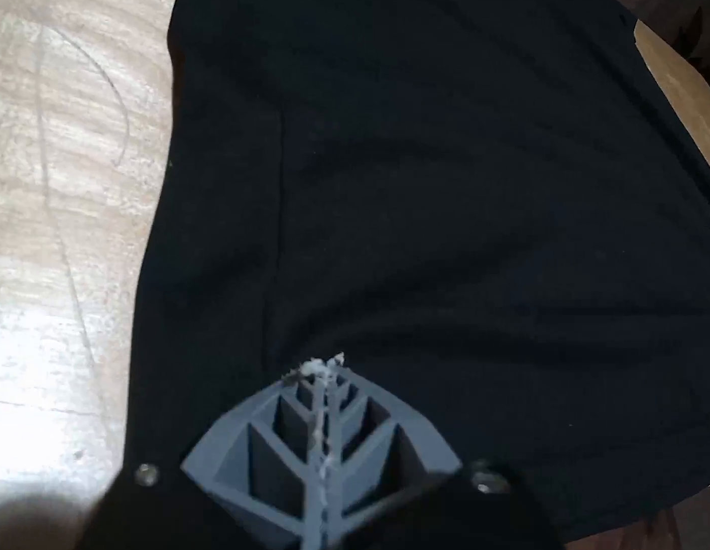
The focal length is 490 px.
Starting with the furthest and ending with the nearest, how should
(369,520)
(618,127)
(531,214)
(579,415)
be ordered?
(618,127), (531,214), (579,415), (369,520)

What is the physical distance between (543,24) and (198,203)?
0.330m

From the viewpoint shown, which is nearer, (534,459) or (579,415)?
(534,459)

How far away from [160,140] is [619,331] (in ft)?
0.654

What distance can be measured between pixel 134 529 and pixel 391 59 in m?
0.193

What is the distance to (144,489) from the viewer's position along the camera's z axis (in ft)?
0.248

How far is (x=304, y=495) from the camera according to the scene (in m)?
0.077

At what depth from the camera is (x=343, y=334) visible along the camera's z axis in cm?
13.5

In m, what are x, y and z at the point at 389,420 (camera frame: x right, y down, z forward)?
(0.007, 0.029, 0.097)

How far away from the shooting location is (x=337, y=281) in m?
0.142

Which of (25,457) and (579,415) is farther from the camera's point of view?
(579,415)

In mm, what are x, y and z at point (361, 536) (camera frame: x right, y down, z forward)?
(1, 37, 69)

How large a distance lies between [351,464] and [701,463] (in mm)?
205

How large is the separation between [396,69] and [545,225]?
94 mm

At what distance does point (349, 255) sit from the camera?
0.149 meters

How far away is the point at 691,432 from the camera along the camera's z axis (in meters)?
0.212

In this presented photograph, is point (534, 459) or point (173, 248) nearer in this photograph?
point (173, 248)

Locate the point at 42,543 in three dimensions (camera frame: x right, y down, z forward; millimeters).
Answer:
(-56, 49, 80)

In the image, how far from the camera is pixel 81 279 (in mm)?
103

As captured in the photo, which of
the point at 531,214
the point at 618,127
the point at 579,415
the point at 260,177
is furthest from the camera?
the point at 618,127

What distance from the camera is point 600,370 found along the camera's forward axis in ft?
0.635

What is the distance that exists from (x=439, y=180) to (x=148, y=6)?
0.393 feet

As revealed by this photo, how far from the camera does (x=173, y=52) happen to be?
0.479 feet
